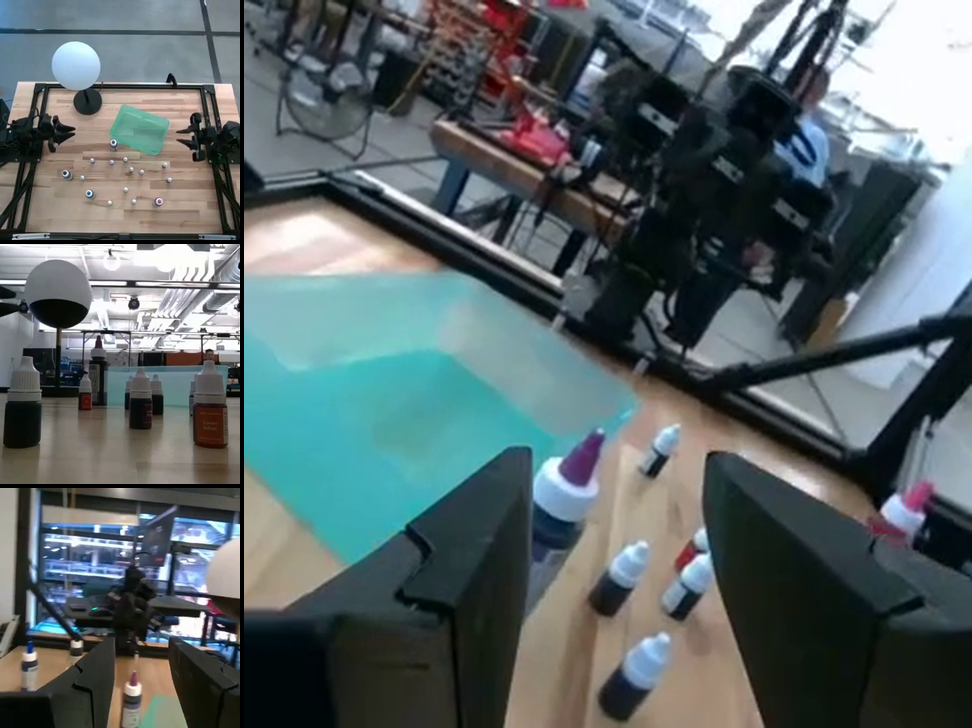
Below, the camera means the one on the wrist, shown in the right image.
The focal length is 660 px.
Operator: how much sideways and how much vertical for the gripper to target the bottles at pixel (x=566, y=492)
I need it in millimetres.
Robot: 12 millimeters left and 86 millimeters down
Operator: At what distance from the camera does the bottles at pixel (x=566, y=492) appear in millimetres?
Robot: 274 millimeters
